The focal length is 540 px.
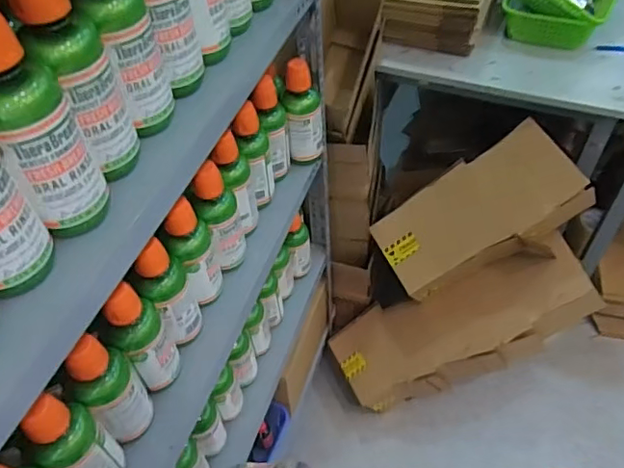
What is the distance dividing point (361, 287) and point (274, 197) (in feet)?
1.745

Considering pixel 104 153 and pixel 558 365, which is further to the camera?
pixel 558 365

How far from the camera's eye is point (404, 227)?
4.193ft

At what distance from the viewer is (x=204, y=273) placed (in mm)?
738

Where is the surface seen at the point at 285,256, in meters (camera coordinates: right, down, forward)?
(-0.054, 0.046, 1.103)

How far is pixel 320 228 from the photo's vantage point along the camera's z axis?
1238 mm

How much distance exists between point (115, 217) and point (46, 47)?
0.152 metres

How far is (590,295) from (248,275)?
84.0 centimetres

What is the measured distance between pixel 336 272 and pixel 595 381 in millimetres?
771

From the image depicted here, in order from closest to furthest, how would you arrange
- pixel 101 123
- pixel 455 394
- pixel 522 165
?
1. pixel 101 123
2. pixel 522 165
3. pixel 455 394

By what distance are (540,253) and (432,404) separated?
0.481 m

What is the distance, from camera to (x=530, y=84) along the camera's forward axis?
1.179 metres

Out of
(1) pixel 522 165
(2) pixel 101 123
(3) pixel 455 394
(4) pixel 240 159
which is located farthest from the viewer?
(3) pixel 455 394

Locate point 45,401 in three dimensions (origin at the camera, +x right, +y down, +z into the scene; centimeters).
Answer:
(-25.4, 15.9, 51.4)

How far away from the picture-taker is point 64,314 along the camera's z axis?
17.22 inches

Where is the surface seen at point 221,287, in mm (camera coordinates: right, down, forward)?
(-136, 81, 814)

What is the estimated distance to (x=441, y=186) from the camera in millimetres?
1228

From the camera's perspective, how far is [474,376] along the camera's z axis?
52.32 inches

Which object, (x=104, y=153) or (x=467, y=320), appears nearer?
(x=104, y=153)

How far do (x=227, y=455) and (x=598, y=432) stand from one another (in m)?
1.014

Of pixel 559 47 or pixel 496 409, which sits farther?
pixel 496 409

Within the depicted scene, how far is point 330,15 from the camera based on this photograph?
113.7 centimetres

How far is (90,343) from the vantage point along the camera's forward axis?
551 mm
